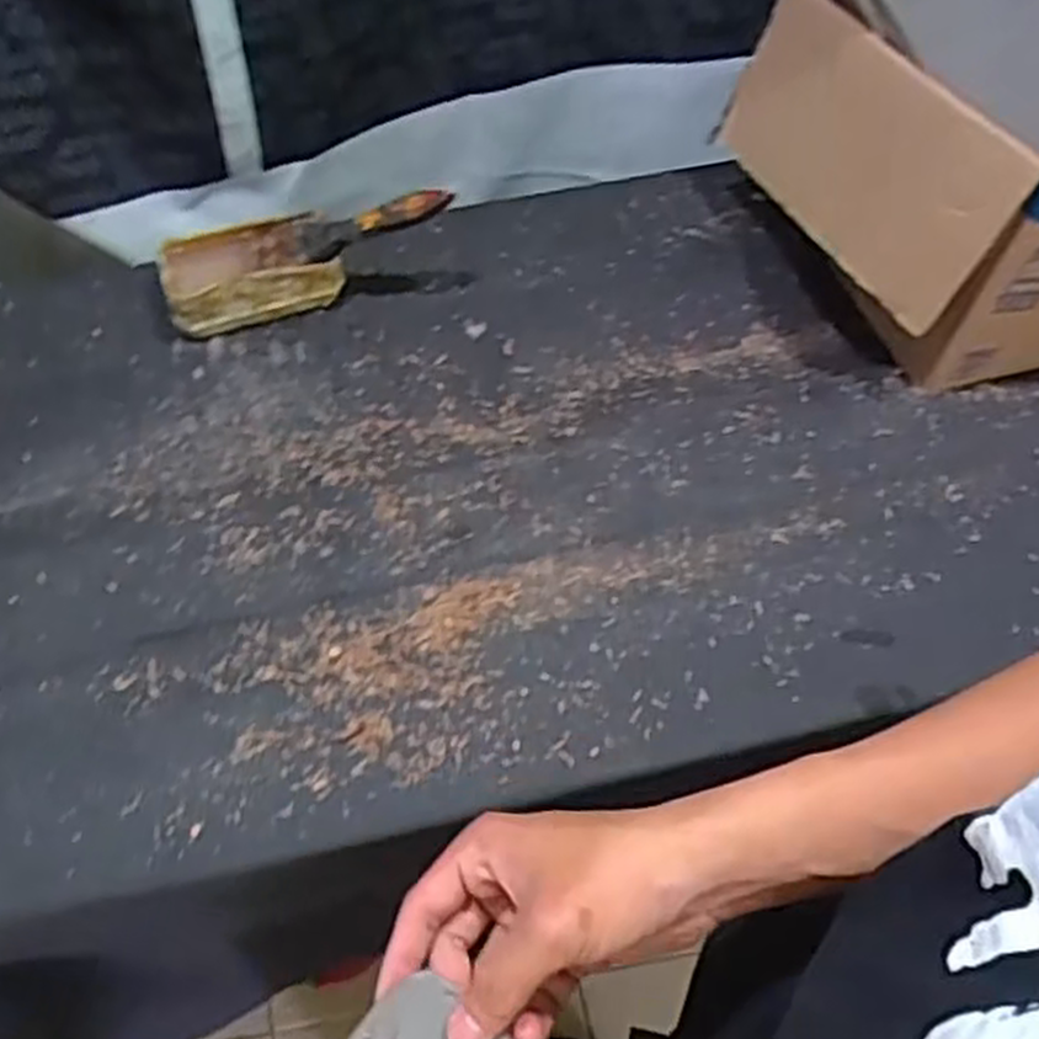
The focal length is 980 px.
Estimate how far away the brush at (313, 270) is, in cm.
69.8
